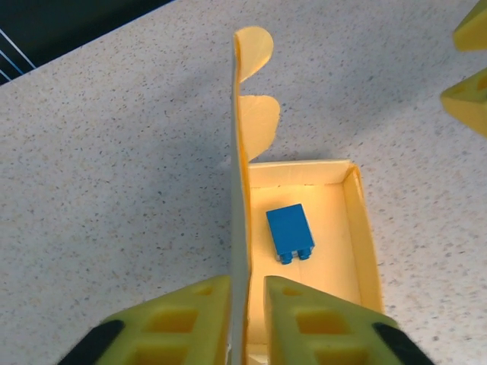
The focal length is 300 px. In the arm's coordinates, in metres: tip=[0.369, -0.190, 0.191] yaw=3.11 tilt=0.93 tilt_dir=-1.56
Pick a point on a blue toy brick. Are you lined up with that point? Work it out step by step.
Blue toy brick: at (288, 223)
Going straight down, the gripper lands at: (260, 314)
Error right in the picture ~ 0.025 m
Error up in the picture ~ 0.069 m
Picture right, in the arm's axes = (cos(yaw), sin(yaw)) = (cos(3.11), sin(3.11)) = (-1.000, 0.032)
Picture up, in the arm's axes = (-sin(yaw), cos(yaw)) = (-0.032, -1.000)
Move = error right * picture right + error up * picture up = 0.025 * (-1.000, 0.032) + 0.069 * (-0.032, -1.000) = (-0.027, -0.068) m
New position = tip + move = (0.369, -0.190) + (-0.027, -0.068) = (0.342, -0.258) m
Length of the move = sqrt((-0.027)**2 + (-0.068)**2) = 0.073 m
Lined up (within 0.02 m)? 0.073 >= 0.02, so no
